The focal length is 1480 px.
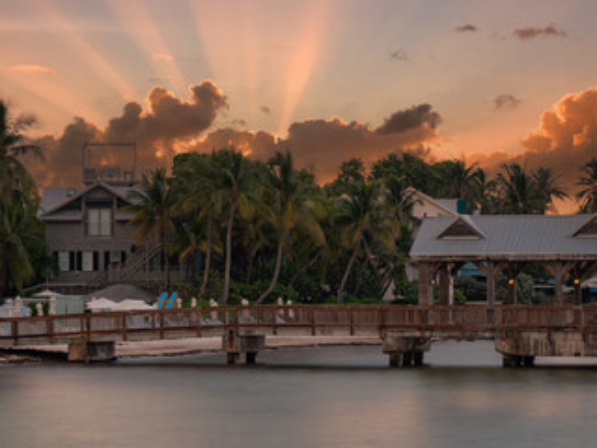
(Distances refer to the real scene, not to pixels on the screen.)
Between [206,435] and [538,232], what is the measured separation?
2683 cm

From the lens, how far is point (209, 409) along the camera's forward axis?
146ft

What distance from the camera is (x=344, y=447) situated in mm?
35796

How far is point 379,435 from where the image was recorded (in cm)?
3799

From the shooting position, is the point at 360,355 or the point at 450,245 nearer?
the point at 450,245

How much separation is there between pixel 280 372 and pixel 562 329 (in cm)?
1191

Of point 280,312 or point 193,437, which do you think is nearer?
point 193,437

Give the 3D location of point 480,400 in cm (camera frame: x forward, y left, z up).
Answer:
(4667, -574, -556)

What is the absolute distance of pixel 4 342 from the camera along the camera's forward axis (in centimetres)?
6068

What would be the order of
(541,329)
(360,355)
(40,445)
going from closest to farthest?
(40,445) < (541,329) < (360,355)

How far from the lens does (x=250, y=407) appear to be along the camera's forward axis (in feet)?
148

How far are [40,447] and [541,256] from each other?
2899 cm

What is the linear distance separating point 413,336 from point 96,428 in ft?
71.2

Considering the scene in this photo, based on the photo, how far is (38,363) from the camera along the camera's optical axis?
63.0m

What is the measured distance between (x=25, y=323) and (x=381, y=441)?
1136 inches

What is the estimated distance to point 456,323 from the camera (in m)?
56.1

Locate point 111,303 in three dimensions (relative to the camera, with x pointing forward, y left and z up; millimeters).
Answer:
(74741, 9403, -3980)

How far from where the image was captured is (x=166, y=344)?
77543mm

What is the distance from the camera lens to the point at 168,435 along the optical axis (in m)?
38.5

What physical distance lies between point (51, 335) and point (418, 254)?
15415 mm

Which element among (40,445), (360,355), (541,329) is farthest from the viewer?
(360,355)

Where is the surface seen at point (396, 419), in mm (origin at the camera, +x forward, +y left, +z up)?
(41594, -2751, -5475)

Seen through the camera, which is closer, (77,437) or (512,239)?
(77,437)
